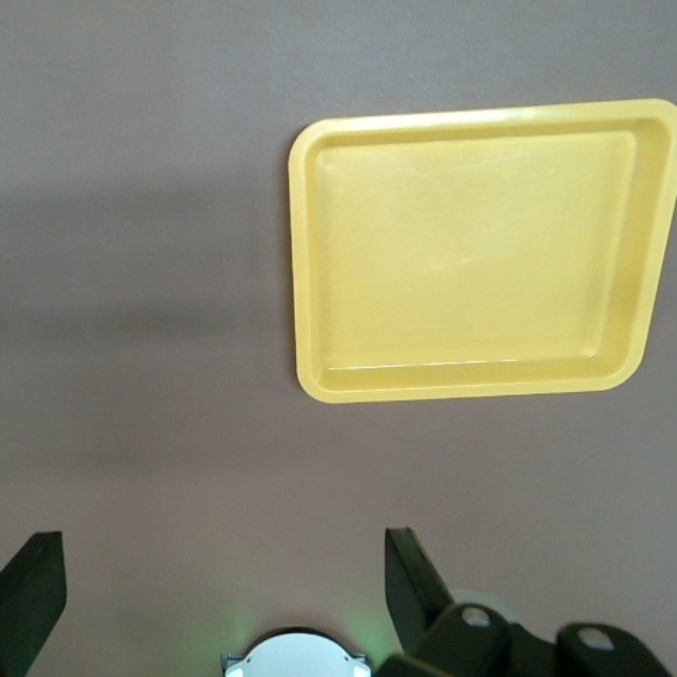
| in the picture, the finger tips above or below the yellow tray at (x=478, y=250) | below |
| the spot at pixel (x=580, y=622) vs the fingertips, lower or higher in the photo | lower |
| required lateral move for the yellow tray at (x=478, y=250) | right |
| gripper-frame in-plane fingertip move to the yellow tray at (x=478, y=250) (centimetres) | right by 21.9, then up by 10.4 |
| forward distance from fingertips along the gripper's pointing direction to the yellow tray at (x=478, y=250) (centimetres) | 36.1 |
